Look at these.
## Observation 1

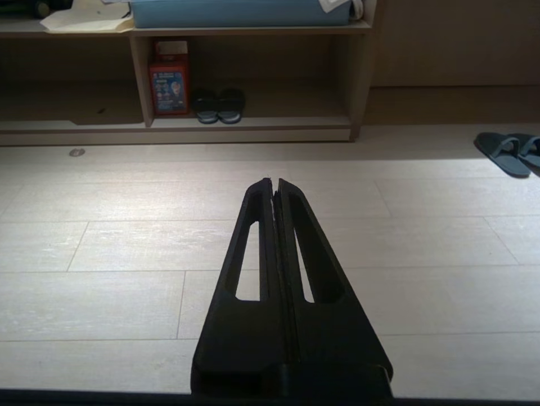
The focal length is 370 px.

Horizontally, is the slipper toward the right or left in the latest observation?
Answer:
Right.
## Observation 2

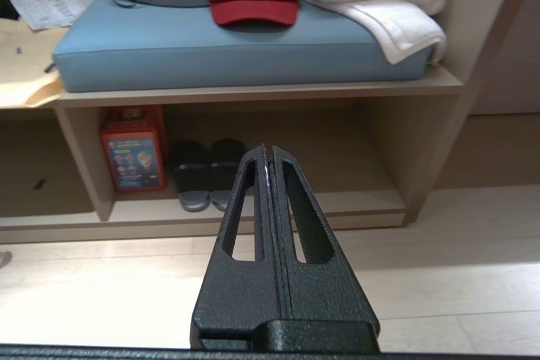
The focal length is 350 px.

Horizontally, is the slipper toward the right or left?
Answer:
Left.
